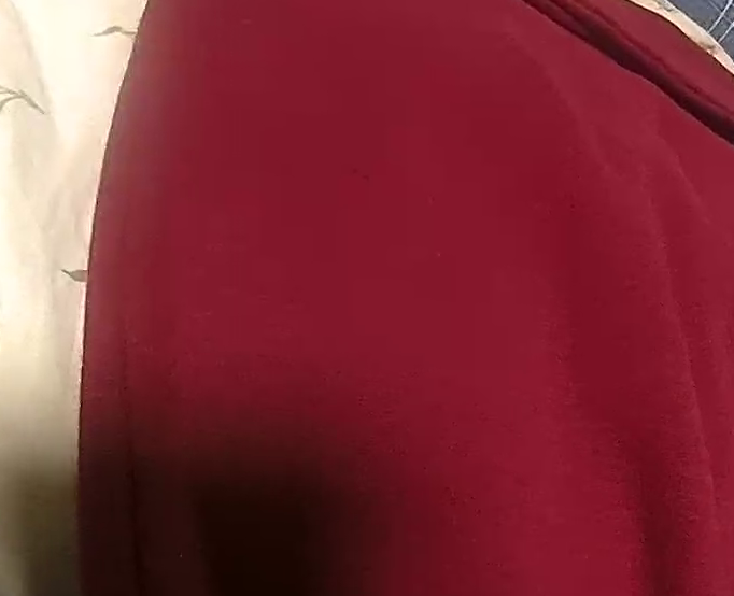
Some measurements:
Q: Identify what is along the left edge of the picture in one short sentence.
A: It is a cream-coloured cloth with a few small leaf-like marks.
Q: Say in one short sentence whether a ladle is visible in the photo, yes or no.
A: No, there is no ladle in view.
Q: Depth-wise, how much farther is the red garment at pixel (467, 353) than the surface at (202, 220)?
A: 2.1 centimetres
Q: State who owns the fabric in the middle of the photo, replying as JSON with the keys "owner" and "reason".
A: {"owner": null, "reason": "The photo can't show who owns the fabric."}
